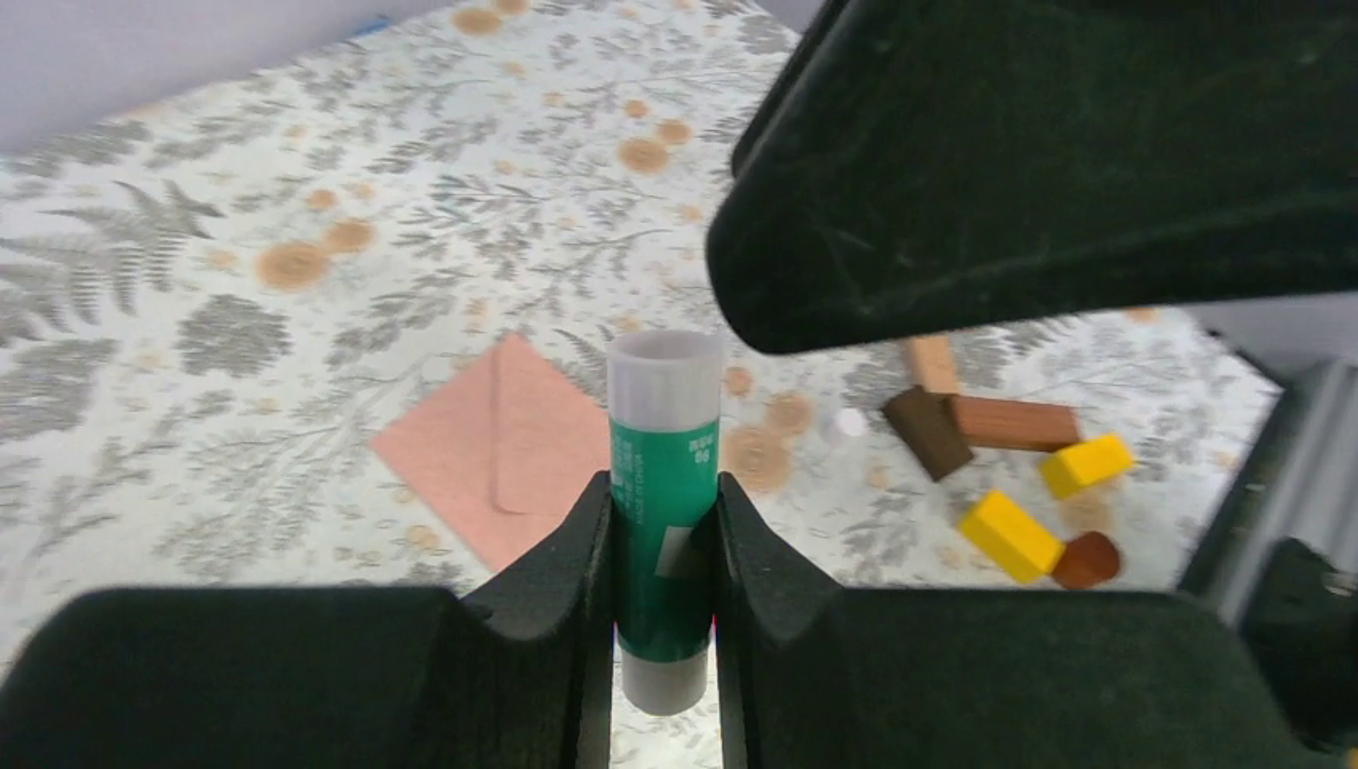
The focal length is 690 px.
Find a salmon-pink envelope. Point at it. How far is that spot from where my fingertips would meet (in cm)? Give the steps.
Where the fingertips would meet: pixel (672, 478), depth ≈ 14.9 cm
Salmon-pink envelope: pixel (497, 449), depth ≈ 39.0 cm
Forward = object depth − fingertip depth = 39.0 − 14.9 = 24.1 cm
Right of the fingertips ≈ -10.3 cm
Down from the fingertips ≈ 1.4 cm
Straight-line distance = √(forward² + right² + down²) = √(24.1² + (-10.3)² + 1.4²) = 26.2 cm
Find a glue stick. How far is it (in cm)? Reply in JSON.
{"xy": [662, 361], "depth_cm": 10.7}
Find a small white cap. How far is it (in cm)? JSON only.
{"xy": [662, 684], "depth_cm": 13.1}
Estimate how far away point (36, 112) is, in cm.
43.9
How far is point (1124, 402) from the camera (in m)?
0.50
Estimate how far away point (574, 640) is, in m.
0.08
